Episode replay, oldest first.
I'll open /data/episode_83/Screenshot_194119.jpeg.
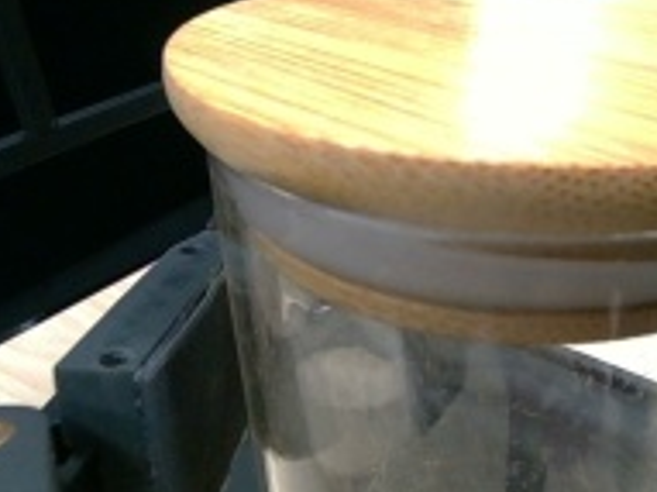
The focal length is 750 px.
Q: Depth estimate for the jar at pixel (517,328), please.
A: The depth is 49 mm.
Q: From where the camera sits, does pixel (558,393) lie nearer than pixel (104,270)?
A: Yep.
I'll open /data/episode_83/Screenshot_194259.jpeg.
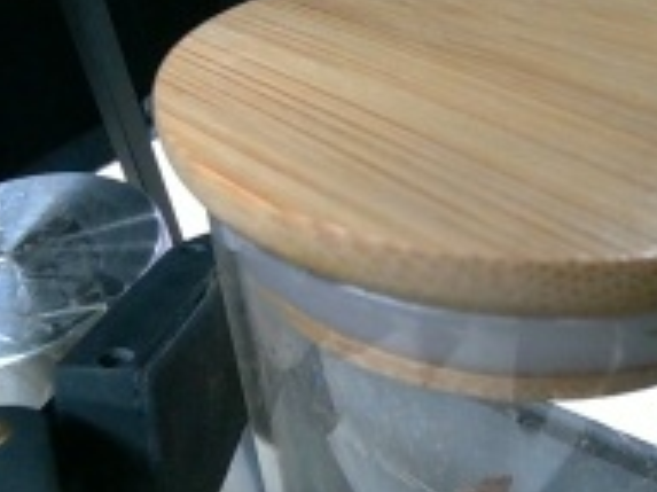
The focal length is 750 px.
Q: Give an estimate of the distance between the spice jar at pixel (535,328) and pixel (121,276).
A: It comes to 102 mm.
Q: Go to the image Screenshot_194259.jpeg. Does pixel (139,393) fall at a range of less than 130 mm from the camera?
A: Yep.
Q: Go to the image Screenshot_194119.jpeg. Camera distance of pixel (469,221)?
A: It's roughly 45 mm from the lens.
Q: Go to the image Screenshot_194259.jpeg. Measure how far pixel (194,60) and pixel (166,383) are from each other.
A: Around 29 mm.
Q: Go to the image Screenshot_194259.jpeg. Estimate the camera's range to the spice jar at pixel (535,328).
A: Estimated at 44 mm.
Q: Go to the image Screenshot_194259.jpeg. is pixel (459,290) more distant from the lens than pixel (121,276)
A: Nope.
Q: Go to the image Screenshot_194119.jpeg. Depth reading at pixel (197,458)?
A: 79 mm or so.
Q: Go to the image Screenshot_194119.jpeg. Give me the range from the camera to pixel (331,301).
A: Close to 54 mm.
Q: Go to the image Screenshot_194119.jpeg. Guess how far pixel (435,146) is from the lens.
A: Pixel (435,146) sits about 46 mm away.
